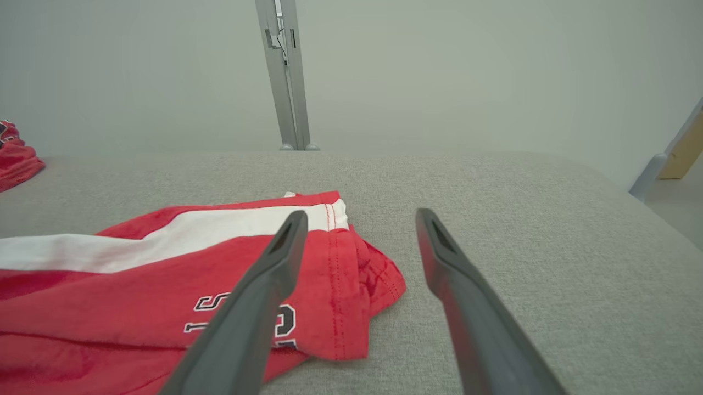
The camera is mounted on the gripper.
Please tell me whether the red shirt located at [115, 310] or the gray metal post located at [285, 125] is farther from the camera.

The gray metal post, by depth.

